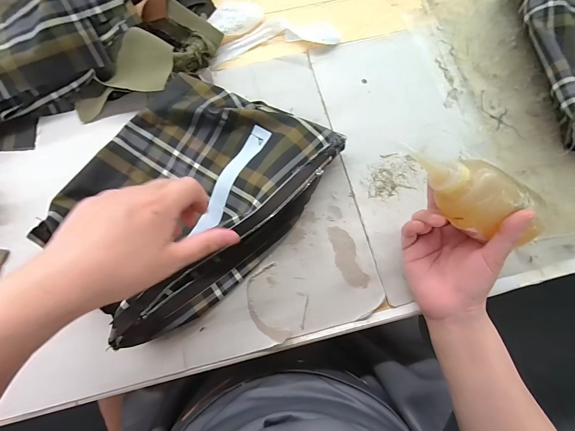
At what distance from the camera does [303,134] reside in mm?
332

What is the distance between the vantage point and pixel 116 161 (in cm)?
34.1

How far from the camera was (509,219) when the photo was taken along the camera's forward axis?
25.9 cm

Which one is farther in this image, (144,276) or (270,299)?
(270,299)

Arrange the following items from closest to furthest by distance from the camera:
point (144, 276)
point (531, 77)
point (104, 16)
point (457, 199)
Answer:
point (144, 276) < point (457, 199) < point (104, 16) < point (531, 77)

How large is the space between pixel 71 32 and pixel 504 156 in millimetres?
558

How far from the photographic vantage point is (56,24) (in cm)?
34.5

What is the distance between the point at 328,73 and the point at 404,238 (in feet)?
0.828

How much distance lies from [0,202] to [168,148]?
221mm

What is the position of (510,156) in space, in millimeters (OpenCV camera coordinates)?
(284, -76, 369)

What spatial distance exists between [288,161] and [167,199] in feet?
0.458

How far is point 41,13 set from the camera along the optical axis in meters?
0.341

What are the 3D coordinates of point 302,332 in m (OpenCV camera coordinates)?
(0.016, 0.128, 0.318)

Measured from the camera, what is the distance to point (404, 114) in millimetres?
393

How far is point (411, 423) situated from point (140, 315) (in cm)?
34.7

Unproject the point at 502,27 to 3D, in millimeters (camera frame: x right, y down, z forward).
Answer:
(315, -275, 425)

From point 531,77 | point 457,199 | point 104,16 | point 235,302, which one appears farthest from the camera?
point 531,77

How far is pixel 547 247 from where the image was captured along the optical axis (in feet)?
1.118

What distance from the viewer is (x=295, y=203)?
13.41 inches

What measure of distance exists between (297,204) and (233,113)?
131mm

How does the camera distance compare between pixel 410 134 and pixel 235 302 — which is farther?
pixel 410 134

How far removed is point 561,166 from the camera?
35.9 cm

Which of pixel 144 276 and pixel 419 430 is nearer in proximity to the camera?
pixel 144 276
